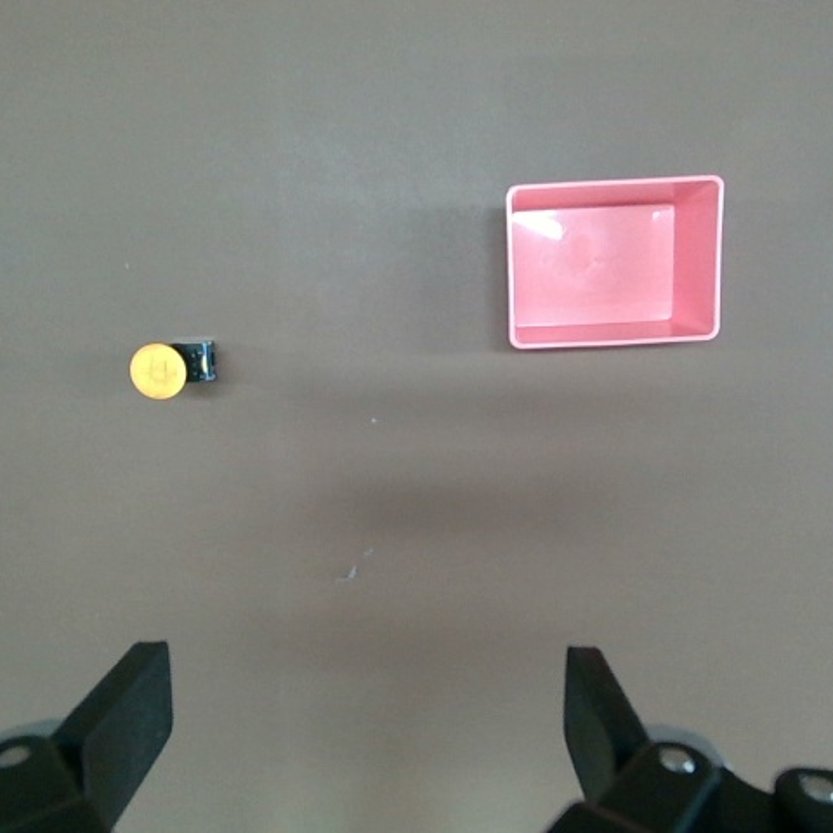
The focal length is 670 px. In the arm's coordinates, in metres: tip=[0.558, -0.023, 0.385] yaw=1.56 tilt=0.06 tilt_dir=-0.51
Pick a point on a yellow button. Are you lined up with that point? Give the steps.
Yellow button: at (158, 372)
Spot straight below the gripper: (415, 410)
Gap right in the image: about -0.175 m
Gap up in the image: about 0.040 m
Image right, in the arm's axes = (cos(yaw), sin(yaw)) = (cos(1.56), sin(1.56)) = (0.011, 1.000)
Image up, in the arm's axes = (-sin(yaw), cos(yaw)) = (-1.000, 0.011)
Move = gap right * image right + gap up * image up = -0.175 * (0.011, 1.000) + 0.040 * (-1.000, 0.011) = (-0.042, -0.175) m
Target = tip + move = (0.558, -0.023) + (-0.042, -0.175) = (0.516, -0.198) m
Distance to move = sqrt((-0.042)^2 + (-0.175)^2) = 0.180 m
Lined up (within 0.02 m)? 0.180 >= 0.02, so no
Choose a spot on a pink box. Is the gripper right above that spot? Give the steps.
Pink box: at (613, 261)
Spot straight below the gripper: (415, 410)
Gap right in the image: about 0.154 m
Gap up in the image: about 0.117 m
Image right, in the arm's axes = (cos(yaw), sin(yaw)) = (cos(1.56), sin(1.56)) = (0.011, 1.000)
Image up, in the arm's axes = (-sin(yaw), cos(yaw)) = (-1.000, 0.011)
Move = gap right * image right + gap up * image up = 0.154 * (0.011, 1.000) + 0.117 * (-1.000, 0.011) = (-0.115, 0.155) m
Target = tip + move = (0.558, -0.023) + (-0.115, 0.155) = (0.443, 0.132) m
Distance to move = sqrt((-0.115)^2 + 0.155^2) = 0.193 m
Lined up (within 0.02 m)? 0.193 >= 0.02, so no
